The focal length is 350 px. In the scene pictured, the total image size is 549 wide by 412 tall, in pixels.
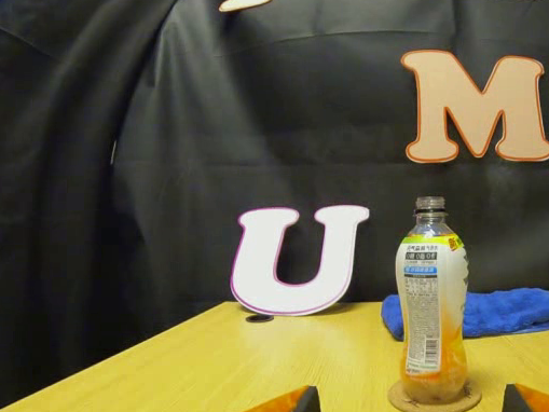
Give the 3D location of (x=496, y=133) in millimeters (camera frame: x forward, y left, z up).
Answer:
(623, -464, 197)

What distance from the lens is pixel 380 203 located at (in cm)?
70.6

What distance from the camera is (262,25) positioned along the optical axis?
31.95 inches

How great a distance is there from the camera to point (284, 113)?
0.771 m

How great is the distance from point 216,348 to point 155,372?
10.9 cm

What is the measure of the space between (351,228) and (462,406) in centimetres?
49.9

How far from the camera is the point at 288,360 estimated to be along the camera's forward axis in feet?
1.255

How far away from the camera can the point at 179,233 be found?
0.784 metres

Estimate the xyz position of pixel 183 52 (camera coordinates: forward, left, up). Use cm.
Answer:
(84.0, 28.6, 46.0)

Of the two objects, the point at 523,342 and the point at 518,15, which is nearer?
the point at 523,342

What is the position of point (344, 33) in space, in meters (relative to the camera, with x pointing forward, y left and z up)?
(0.761, -0.129, 0.490)

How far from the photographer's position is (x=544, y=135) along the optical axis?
1.908 feet

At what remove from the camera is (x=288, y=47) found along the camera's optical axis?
78.8cm

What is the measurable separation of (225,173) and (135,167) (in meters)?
0.248

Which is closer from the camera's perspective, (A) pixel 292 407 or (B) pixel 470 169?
(A) pixel 292 407

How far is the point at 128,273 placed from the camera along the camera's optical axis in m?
0.794

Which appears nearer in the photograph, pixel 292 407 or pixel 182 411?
pixel 292 407

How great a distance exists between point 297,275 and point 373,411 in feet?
1.641

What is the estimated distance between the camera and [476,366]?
0.276m

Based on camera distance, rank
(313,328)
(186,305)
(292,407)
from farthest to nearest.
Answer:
(186,305)
(313,328)
(292,407)

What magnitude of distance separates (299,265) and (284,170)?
0.235 metres

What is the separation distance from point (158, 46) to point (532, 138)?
3.305 feet

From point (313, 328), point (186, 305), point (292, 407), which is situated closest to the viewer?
point (292, 407)
